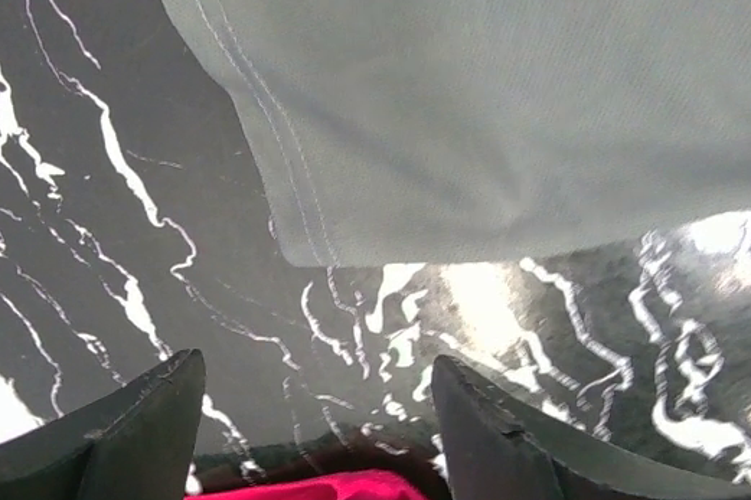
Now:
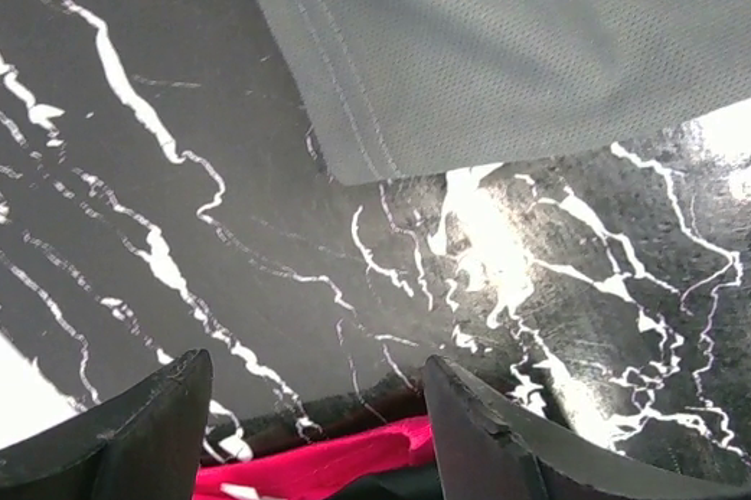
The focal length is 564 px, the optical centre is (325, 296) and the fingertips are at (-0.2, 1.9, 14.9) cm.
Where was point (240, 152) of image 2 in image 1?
[211, 225]
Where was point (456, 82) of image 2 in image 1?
[390, 196]
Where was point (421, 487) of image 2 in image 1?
out of view
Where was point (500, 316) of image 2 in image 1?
[425, 391]
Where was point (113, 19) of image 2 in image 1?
[115, 105]
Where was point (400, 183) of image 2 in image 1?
[343, 269]
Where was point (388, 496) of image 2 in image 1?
out of view
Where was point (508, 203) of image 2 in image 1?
[435, 296]
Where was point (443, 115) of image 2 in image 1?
[378, 221]
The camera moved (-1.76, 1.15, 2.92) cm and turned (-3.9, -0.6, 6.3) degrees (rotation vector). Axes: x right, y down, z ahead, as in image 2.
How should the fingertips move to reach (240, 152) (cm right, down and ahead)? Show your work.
Same point in image 1: (211, 225)
Lens distortion: small
Without the rotation = (211, 225) rotated by (3.9, 0.6, -6.3) degrees = (207, 199)
Shift in y = 199 - 152 = 47 px
Pixels from centre = 199 - 296 = -97 px
Depth = (focal length * move down - pixels from centre * move ahead) / shift = (564 * 1.15 - (-97) * 2.92) / 47 = (648.6 - (-283.24)) / 47 = 931.84 / 47 = 19.8 cm
Right of the camera = (x - centre x) * depth / focal length = (240 - 325) * 19.8 / 564 = -3.0 cm
Down from the camera = (y - centre y) * depth / focal length = (152 - 296) * 19.8 / 564 = -5.1 cm
Offset = (right, down, depth) - fingertips = (-3.0, -5.1, 19.8) - (-0.2, 1.9, 14.9) = (-2.8, -7.0, 4.9) cm
Between the fingers? no
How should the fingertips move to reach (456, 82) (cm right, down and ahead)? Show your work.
Same point in image 1: (390, 196)
Lens distortion: small
Without the rotation = (390, 196) rotated by (3.9, 0.6, -6.3) degrees = (383, 149)
Shift in x = 383 - 456 = -73 px
Pixels from centre = 383 - 325 = 58 px
Depth = (focal length * move right - pixels from centre * move ahead) / shift = (564 * (-1.76) - 58 * 2.92) / (-73) = (-992.64 - 169.36) / (-73) = -1162 / (-73) = 15.9 cm
Right of the camera = (x - centre x) * depth / focal length = (456 - 325) * 15.9 / 564 = 3.7 cm
Down from the camera = (y - centre y) * depth / focal length = (82 - 296) * 15.9 / 564 = -6.0 cm
Offset = (right, down, depth) - fingertips = (3.7, -6.0, 15.9) - (-0.2, 1.9, 14.9) = (3.9, -7.9, 1.0) cm
Between the fingers? no
